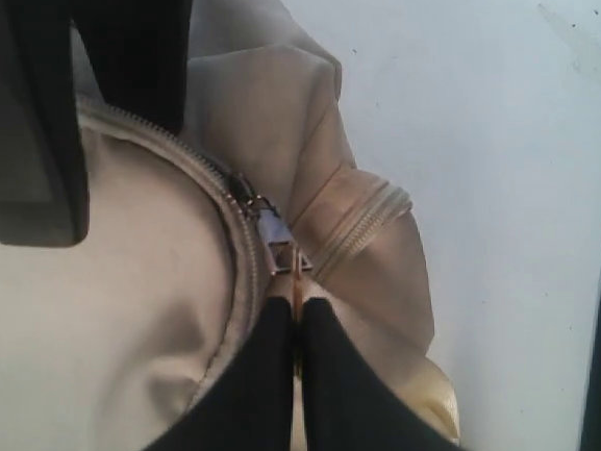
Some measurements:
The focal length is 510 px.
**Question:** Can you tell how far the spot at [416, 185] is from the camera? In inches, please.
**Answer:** Close to 11.8 in.

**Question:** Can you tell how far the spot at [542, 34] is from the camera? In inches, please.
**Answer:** Close to 12.3 in.

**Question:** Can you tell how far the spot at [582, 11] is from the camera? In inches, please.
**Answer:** Close to 12.2 in.

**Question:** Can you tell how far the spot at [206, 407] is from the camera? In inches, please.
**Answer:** Close to 3.0 in.

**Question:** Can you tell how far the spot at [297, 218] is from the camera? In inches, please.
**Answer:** Close to 7.3 in.

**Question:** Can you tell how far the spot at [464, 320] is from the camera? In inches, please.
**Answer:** Close to 11.1 in.

